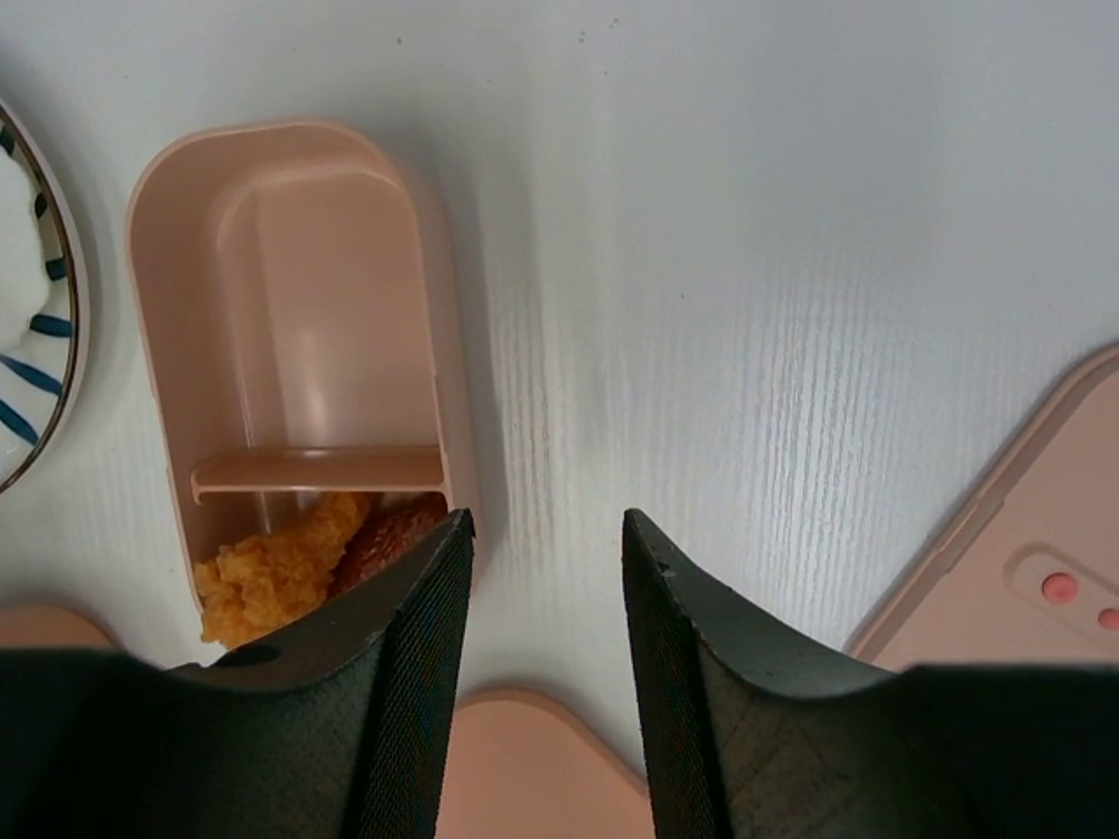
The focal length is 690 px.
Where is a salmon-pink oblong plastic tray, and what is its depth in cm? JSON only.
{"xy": [292, 263], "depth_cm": 25.5}
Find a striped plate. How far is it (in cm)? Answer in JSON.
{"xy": [41, 371], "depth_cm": 27.3}
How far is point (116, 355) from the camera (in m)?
0.28
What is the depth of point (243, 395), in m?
0.27
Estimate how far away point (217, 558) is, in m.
0.23
